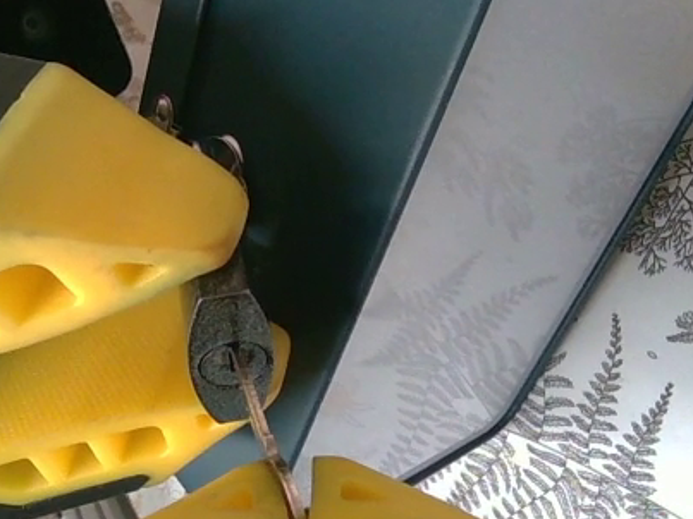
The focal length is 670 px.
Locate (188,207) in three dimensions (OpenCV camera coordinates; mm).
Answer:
(-22, -7, 92)

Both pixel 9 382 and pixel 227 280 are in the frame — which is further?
pixel 9 382

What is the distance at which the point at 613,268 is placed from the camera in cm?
22.7

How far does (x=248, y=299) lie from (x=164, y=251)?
0.047ft

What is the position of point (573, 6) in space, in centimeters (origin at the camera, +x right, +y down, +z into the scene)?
(4.2, -4.8, 12.9)

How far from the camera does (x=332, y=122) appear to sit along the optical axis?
0.113 meters

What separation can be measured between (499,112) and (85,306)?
0.084 m

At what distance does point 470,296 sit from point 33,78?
11.1 cm

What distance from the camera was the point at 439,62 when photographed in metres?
0.101

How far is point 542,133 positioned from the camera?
0.147 m

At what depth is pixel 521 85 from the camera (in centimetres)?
13.0

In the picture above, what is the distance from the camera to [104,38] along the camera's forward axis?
173 mm

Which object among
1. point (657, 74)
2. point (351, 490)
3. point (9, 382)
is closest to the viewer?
point (351, 490)

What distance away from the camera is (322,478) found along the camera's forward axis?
0.085 meters

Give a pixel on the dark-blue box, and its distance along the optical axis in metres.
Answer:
(367,67), 0.108 metres

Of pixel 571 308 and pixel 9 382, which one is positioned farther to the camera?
pixel 571 308

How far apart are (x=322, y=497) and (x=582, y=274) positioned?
0.510 ft

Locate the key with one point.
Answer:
[270,449]

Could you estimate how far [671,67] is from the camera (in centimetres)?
17.8
